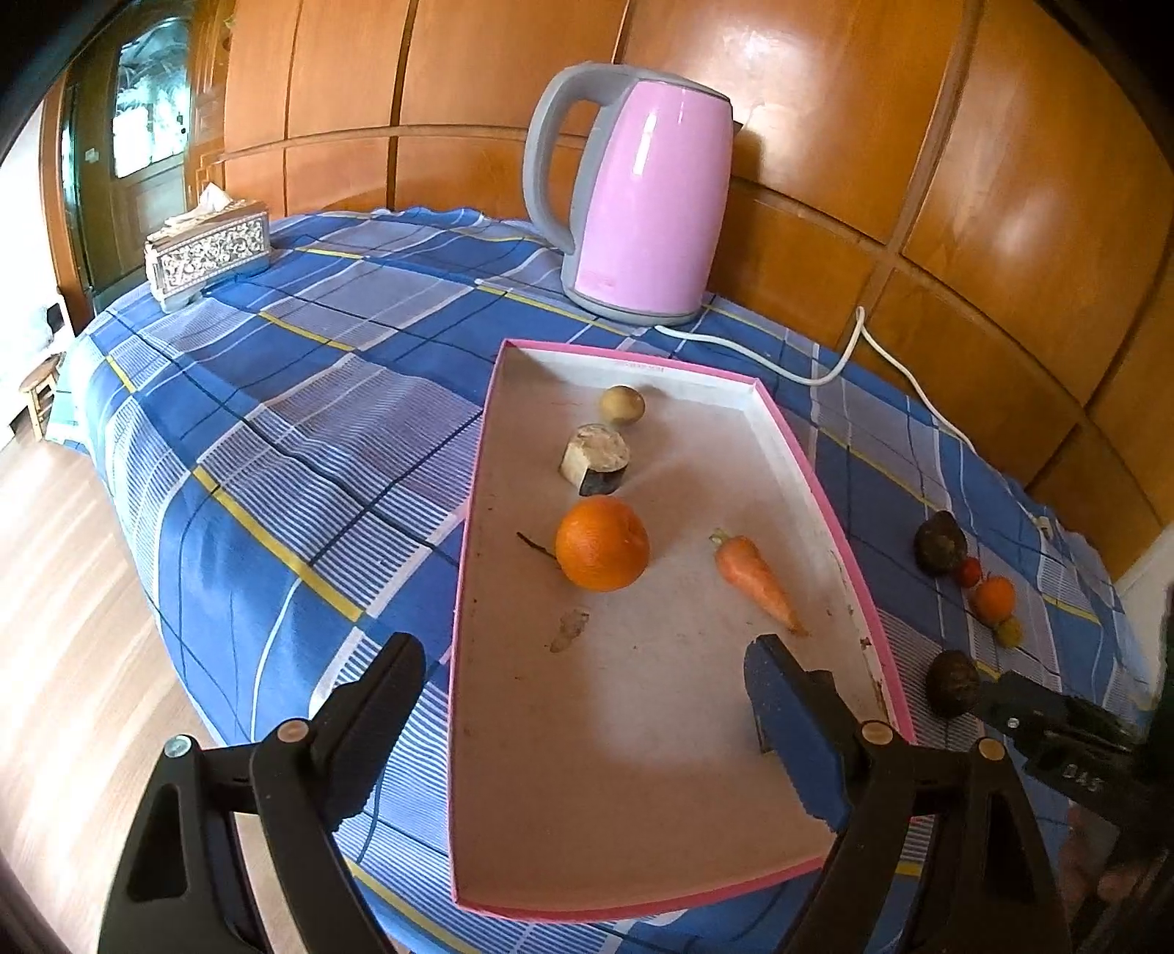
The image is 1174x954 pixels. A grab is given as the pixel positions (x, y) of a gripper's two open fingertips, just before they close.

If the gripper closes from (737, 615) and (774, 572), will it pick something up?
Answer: Yes

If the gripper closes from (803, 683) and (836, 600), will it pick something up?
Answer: No

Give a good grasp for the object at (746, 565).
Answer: [[721, 620], [768, 547]]

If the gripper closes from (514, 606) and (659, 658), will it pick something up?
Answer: No

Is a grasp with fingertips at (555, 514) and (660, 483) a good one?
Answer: No

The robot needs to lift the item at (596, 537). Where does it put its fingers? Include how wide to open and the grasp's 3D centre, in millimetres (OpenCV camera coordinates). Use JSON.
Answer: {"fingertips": [[531, 543], [663, 587]], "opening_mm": 62, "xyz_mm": [6, 24, 198]}

